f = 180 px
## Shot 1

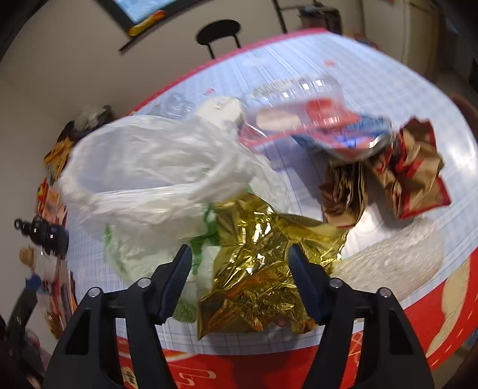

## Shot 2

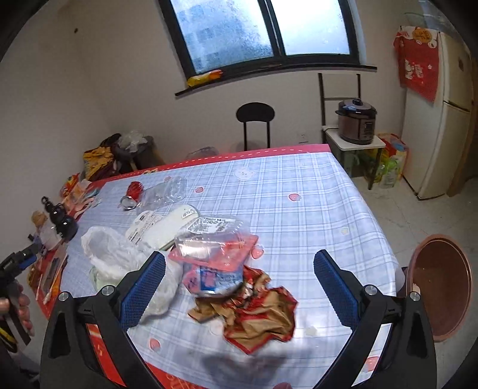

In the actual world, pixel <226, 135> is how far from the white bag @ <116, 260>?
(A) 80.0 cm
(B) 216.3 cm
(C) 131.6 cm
C
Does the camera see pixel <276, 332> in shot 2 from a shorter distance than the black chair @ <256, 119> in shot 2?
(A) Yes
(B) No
A
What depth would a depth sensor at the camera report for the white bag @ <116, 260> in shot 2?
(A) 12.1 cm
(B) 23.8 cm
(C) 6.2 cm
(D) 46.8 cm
B
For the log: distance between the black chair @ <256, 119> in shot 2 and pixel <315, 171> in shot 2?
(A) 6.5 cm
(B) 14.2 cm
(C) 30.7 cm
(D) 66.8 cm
D
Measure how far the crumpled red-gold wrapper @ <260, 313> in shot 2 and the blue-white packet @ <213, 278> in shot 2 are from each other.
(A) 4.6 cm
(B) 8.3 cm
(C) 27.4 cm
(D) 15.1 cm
B
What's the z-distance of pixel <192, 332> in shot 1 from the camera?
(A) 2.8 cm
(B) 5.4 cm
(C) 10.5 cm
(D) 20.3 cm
D
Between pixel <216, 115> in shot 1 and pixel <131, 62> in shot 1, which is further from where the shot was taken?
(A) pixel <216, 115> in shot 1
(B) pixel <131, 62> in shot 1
B
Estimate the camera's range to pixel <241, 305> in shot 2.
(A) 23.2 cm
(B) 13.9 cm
A
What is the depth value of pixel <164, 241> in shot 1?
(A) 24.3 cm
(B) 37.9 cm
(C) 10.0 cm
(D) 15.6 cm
D
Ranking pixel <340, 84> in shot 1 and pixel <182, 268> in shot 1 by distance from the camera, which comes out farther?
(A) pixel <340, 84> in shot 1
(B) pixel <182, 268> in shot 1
A
